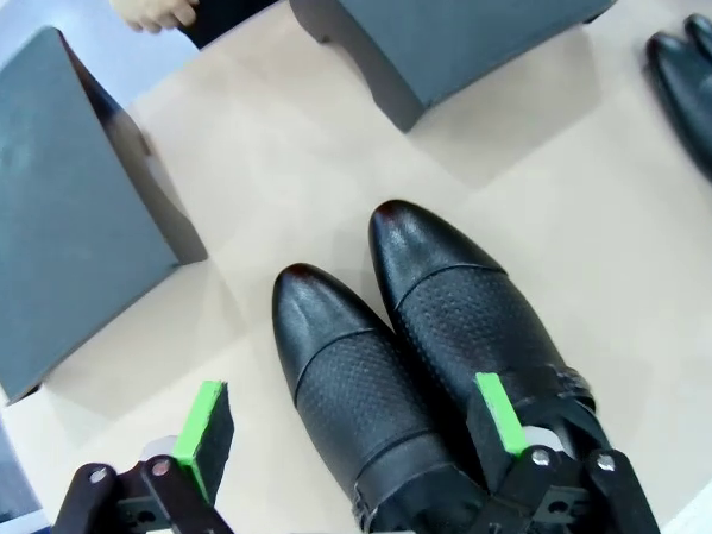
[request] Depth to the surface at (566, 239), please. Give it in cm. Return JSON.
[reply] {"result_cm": 29.9}
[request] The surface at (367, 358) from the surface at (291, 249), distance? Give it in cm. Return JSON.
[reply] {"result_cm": 11.2}
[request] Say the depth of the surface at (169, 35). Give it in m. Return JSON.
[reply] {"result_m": 1.312}
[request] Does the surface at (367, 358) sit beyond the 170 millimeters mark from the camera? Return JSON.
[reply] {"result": true}
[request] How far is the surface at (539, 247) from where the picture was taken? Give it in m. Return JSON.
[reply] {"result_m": 0.300}
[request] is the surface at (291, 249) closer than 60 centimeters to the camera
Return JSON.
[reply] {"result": true}
